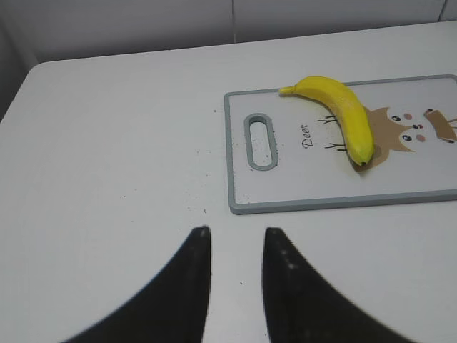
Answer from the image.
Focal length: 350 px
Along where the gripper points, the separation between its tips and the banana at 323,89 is 40.3 centimetres.
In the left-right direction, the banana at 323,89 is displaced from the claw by 12.6 centimetres to the right.
